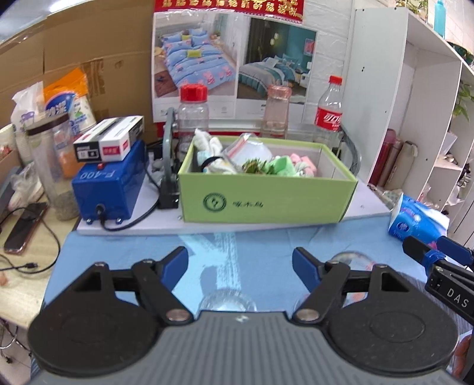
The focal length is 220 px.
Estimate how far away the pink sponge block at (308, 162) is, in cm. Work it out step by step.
Real size ~ 4.3 cm
Opposite edges: (302, 156), (316, 171)
Apparent size = sqrt((316 - 302)**2 + (171 - 156)**2) = 21 px
Depth = focal length * real size / apparent size = 220 * 4.3 / 21 = 45.0 cm
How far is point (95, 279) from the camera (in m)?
0.075
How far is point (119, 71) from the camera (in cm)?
40.5
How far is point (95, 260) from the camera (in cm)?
27.4
